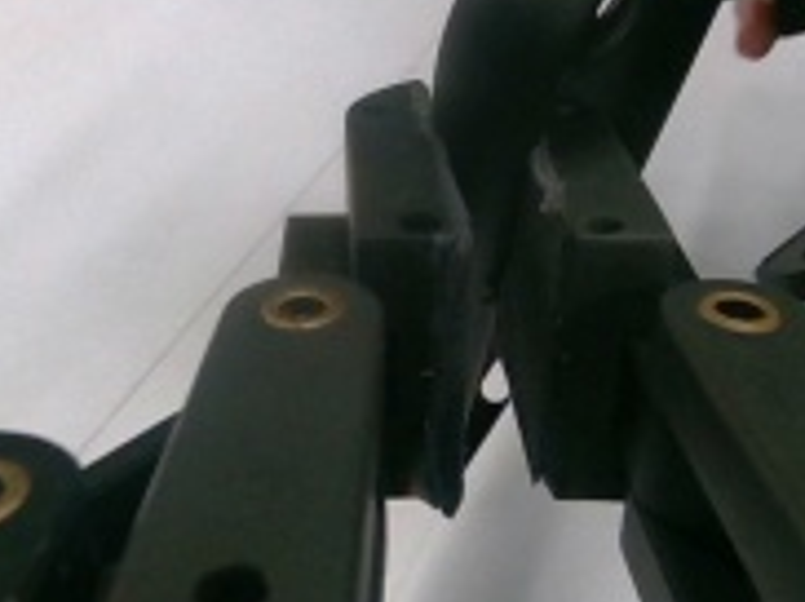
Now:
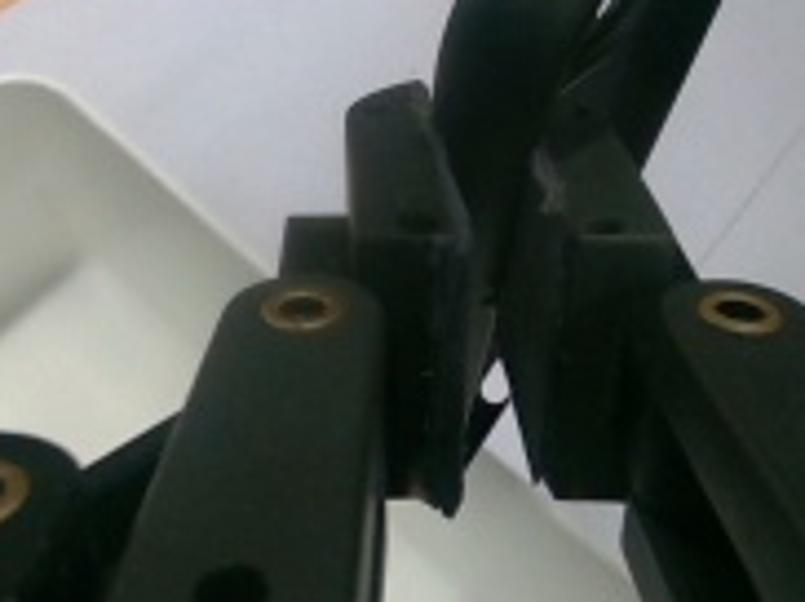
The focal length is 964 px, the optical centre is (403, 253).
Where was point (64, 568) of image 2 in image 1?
on the gripper
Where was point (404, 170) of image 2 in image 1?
on the gripper
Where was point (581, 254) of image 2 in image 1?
on the gripper
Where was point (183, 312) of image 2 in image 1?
out of view
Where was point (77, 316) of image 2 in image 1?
out of view
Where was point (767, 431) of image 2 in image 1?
on the gripper
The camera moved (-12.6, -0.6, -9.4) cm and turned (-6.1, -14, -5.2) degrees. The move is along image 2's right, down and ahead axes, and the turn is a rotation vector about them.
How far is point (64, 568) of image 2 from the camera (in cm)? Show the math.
Same point in image 1: it moves with the camera, so can't triangulate
Depth ≈ 6.2 cm
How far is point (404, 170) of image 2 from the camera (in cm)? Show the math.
Same point in image 1: it moves with the camera, so can't triangulate
Depth ≈ 9.7 cm
